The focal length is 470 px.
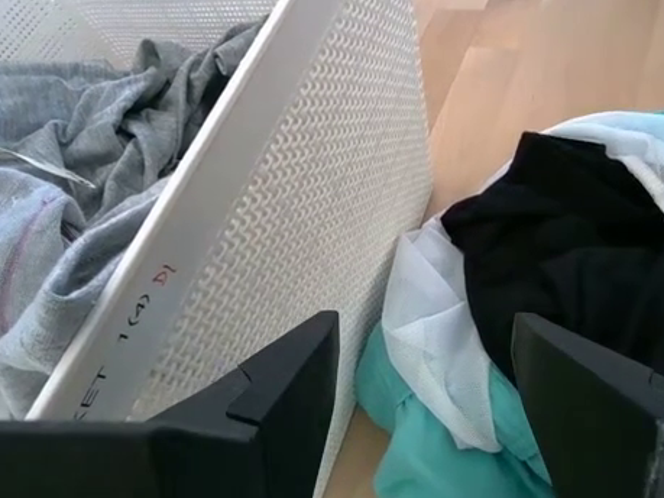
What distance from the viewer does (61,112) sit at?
0.902ft

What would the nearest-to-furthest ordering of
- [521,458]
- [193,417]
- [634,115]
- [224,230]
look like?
[193,417] < [224,230] < [521,458] < [634,115]

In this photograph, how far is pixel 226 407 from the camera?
2.55 inches

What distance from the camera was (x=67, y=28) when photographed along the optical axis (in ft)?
1.142

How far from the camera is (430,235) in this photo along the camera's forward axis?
25.8 centimetres

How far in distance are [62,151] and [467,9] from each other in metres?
0.364

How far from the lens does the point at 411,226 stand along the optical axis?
304 mm

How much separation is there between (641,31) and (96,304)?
16.85 inches

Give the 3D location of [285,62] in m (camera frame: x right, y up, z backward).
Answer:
(-0.013, 0.054, -0.139)

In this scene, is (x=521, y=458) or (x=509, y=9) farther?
(x=509, y=9)

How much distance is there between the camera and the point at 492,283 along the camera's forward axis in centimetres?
21.3

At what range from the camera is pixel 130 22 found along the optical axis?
0.329 metres

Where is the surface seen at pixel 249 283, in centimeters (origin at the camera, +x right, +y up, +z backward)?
(-2.6, -1.1, -15.0)

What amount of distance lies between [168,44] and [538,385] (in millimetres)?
306

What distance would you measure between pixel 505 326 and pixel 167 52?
0.858ft

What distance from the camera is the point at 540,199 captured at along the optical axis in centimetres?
23.5

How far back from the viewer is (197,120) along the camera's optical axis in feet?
0.971

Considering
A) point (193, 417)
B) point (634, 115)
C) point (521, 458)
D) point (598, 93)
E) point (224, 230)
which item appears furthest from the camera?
point (598, 93)

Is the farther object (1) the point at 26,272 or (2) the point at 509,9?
(2) the point at 509,9

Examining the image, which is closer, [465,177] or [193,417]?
[193,417]

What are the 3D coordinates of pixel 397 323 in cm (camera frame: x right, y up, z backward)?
(3.1, -3.5, -22.1)

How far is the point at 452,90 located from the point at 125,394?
35.5 centimetres

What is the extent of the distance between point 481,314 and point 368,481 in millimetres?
139
